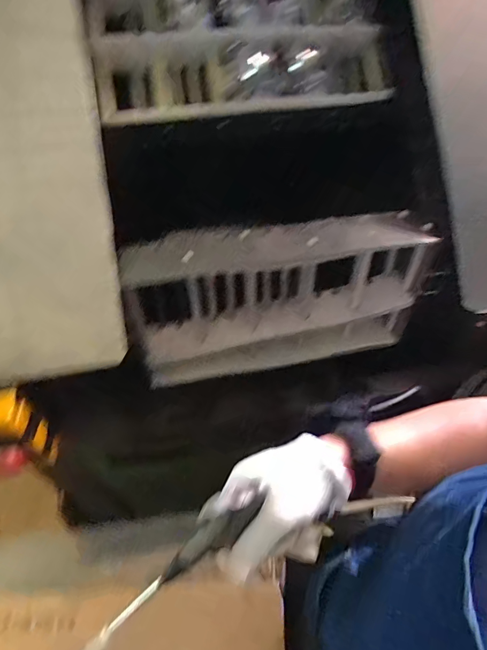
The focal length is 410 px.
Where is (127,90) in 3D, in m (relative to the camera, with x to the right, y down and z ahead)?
(-0.180, -0.363, 0.630)

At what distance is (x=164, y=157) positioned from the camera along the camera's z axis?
72.7cm

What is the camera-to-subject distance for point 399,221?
22.29 inches

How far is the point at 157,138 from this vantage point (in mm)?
691

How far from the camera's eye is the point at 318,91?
1.978ft

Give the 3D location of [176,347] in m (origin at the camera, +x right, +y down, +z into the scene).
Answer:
(-0.102, 0.034, 0.619)

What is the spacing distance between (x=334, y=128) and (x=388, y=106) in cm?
8.4

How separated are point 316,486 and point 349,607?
0.405 ft

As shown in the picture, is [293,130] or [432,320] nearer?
[293,130]

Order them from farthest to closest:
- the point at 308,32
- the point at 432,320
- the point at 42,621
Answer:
the point at 432,320 > the point at 308,32 > the point at 42,621

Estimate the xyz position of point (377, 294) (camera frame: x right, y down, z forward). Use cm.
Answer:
(21.2, -4.8, 64.5)

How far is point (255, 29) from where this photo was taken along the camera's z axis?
610 millimetres

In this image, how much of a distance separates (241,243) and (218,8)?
35.0cm

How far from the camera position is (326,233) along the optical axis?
0.54 meters

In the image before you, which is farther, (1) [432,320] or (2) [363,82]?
(1) [432,320]

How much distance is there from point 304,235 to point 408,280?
0.643 ft

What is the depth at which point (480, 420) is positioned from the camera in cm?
36.9

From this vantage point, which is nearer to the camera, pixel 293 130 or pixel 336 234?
pixel 336 234

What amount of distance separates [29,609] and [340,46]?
2.782 feet

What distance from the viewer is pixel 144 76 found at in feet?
2.00

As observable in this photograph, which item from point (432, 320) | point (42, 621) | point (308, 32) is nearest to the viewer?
point (42, 621)

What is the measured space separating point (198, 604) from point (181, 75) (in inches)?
27.42

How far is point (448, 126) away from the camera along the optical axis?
0.55m
